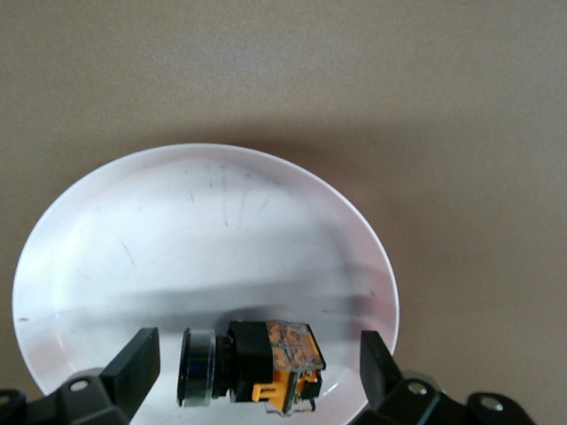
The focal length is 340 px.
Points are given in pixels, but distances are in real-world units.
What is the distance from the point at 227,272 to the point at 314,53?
11.3 cm

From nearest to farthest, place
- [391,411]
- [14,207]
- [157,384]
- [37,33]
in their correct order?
[391,411] < [37,33] < [14,207] < [157,384]

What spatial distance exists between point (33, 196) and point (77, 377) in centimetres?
9.2

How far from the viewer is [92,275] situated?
6.77 inches

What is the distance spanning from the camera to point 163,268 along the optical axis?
17.5 cm

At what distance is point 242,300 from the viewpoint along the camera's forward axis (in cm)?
18.3

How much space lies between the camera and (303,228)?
169 millimetres

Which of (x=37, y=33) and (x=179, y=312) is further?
(x=179, y=312)

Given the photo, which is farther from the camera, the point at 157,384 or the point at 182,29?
the point at 157,384

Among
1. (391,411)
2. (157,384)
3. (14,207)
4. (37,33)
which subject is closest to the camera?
(391,411)

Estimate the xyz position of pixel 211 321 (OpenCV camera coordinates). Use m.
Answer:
(-0.040, 0.058, 0.186)

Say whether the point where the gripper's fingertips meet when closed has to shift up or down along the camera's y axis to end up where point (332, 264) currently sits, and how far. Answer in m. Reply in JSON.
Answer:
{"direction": "up", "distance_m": 0.034}

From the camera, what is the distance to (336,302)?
0.183 m

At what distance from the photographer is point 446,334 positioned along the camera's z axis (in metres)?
0.198

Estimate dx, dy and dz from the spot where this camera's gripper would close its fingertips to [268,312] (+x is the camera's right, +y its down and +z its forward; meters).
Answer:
(0.002, -0.006, 0.022)

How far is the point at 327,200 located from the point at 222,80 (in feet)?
0.235

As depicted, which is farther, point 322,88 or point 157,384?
point 157,384

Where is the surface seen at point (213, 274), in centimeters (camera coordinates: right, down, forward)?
(-3.8, 3.1, 17.7)

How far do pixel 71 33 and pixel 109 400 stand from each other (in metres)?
0.144

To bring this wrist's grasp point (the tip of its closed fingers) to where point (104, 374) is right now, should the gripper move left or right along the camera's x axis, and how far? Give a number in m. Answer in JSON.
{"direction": "left", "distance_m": 0.050}

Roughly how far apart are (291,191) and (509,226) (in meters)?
0.119

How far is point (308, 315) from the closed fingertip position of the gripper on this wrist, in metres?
0.033

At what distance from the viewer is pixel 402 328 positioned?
196 mm

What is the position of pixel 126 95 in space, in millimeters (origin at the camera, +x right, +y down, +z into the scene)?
(-71, -53, 152)

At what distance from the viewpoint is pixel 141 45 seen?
0.147 meters

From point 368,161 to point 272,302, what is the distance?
0.291ft

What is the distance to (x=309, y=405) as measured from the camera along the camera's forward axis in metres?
0.172
